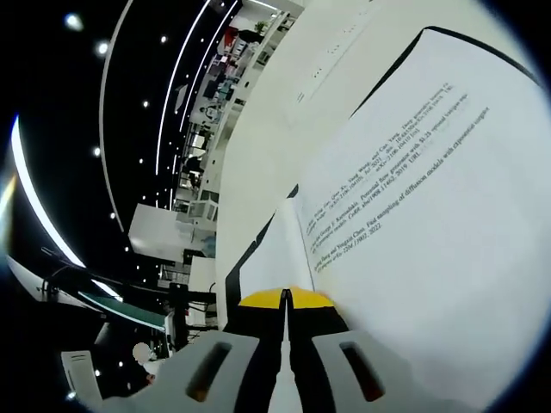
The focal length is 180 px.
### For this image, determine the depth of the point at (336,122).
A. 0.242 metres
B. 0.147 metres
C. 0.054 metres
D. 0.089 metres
B

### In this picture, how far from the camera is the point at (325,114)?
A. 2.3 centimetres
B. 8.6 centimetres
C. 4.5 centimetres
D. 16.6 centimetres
D

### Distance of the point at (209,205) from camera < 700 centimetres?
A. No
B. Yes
B

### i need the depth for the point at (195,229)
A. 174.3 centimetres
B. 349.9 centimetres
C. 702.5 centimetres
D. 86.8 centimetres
B

